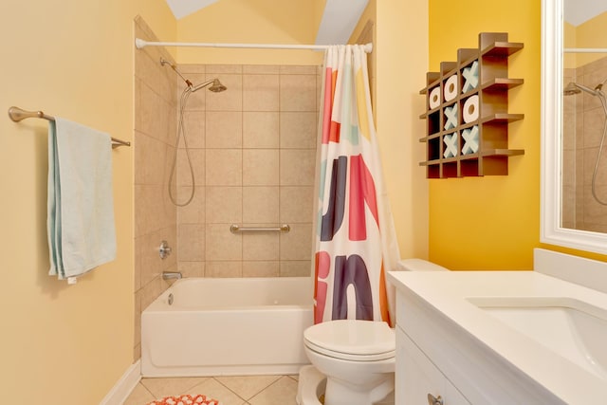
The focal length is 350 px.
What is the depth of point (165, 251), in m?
2.439
